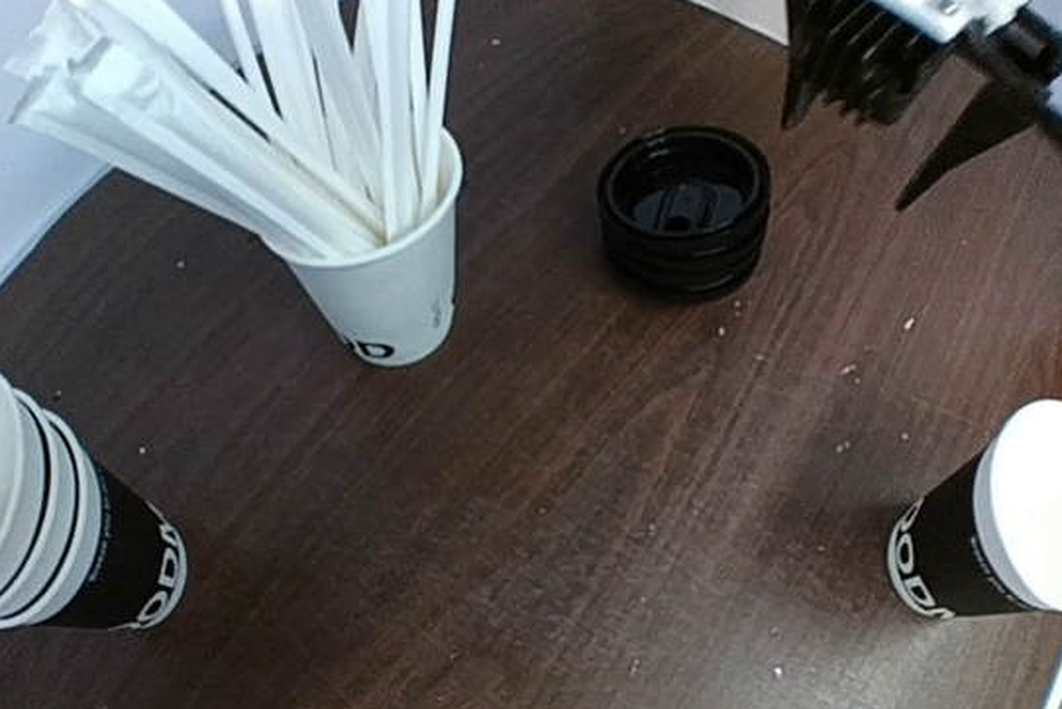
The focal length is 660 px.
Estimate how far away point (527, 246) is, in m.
0.37
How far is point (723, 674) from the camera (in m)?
0.29
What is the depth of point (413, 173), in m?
0.25
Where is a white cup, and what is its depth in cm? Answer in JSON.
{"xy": [46, 558], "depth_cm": 17.1}
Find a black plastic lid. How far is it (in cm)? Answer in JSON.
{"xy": [684, 191], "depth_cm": 33.4}
